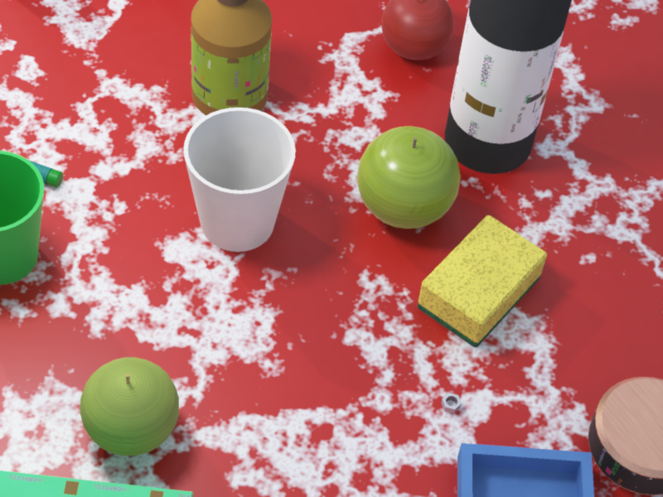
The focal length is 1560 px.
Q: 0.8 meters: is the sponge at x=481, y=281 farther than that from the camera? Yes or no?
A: yes
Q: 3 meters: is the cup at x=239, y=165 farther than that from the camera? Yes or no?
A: no
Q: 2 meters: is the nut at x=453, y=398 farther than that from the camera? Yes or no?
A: no
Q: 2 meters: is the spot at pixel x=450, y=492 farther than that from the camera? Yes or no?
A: no
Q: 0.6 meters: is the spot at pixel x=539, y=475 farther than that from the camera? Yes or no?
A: yes
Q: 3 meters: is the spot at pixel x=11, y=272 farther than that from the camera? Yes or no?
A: no
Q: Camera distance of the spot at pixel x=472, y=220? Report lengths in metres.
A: 1.28 meters
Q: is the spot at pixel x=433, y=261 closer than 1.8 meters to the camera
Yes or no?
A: yes
